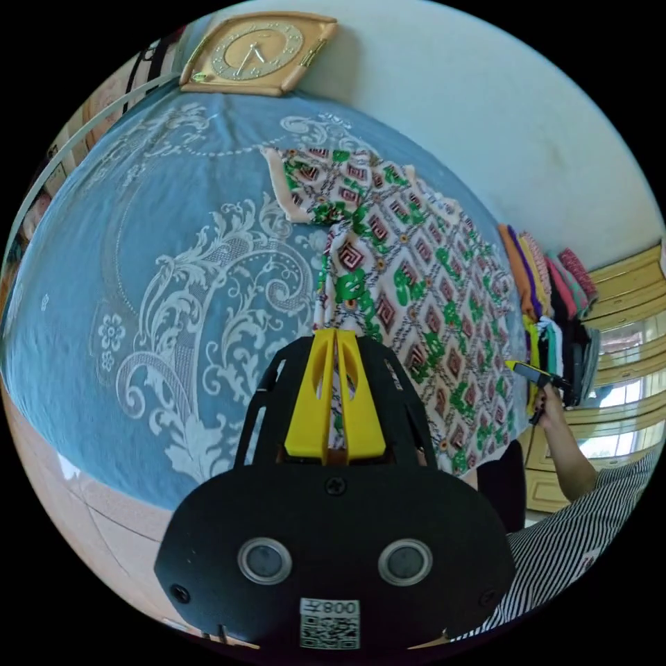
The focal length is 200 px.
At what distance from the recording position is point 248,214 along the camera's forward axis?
0.262 metres

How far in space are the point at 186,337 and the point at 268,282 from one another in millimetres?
136

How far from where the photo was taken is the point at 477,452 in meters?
0.394

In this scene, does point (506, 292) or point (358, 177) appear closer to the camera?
point (358, 177)

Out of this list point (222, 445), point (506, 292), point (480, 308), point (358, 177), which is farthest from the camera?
point (506, 292)

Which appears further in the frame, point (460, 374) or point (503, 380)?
point (503, 380)

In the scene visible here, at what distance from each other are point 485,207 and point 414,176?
30.30 inches

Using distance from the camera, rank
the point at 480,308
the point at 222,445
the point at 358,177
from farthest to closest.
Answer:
the point at 480,308 > the point at 358,177 > the point at 222,445

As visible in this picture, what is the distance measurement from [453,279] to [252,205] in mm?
507

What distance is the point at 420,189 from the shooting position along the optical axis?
47.6 cm

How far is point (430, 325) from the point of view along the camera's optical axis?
38.8 cm

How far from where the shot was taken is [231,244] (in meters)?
0.246

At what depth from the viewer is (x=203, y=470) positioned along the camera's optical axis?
0.587ft

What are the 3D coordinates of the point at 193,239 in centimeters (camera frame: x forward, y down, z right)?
(22.2, -14.6, -21.1)

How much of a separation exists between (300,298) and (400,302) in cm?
19.4

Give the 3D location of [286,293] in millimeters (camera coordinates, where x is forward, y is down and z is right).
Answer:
(272, -64, -70)

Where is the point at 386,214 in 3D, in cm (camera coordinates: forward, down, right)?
(38.9, -28.4, 11.6)

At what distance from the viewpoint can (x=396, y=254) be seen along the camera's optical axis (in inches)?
14.93

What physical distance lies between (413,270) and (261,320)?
329mm

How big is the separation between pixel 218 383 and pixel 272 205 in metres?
0.295

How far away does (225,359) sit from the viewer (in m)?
0.222

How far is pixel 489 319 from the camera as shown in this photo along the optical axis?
524 millimetres
